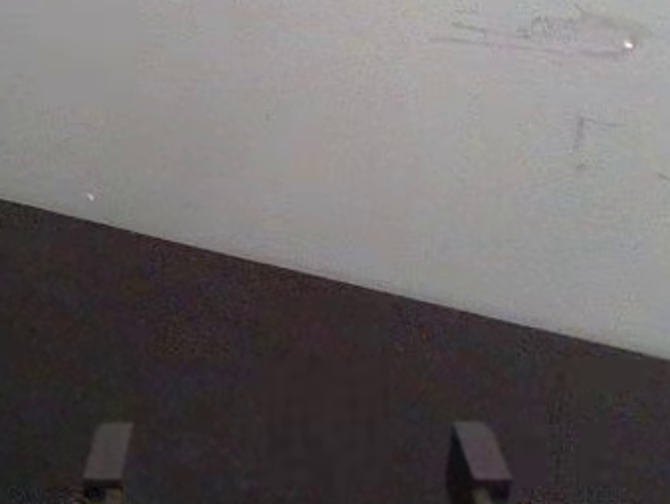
the spot at pixel (6, 493) or the spot at pixel (203, 304) nearer to camera Answer: the spot at pixel (6, 493)
How far does the spot at pixel (20, 288) lie from the point of view of this shot? Answer: 38 centimeters
Looking at this photo, what's the depth of the spot at pixel (639, 209)? Answer: 40 centimeters
Compute the depth of the spot at pixel (147, 247) in camera coordinates. Answer: 43 centimeters
Depth to the spot at pixel (72, 118), please. Answer: 43 centimeters
